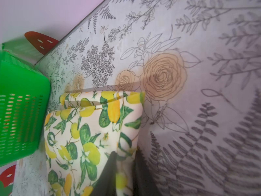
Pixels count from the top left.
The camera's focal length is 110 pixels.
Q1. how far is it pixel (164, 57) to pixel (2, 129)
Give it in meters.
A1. That's roughly 0.318 meters.

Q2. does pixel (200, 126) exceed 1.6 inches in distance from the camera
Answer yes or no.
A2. Yes

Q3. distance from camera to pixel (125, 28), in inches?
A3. 5.0 inches, roughly.

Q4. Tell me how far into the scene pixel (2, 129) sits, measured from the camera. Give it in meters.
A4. Close to 0.207 meters.

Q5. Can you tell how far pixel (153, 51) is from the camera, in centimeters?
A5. Around 10.2 centimeters.

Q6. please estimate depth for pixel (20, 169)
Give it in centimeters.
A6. 39.2 centimeters, roughly.

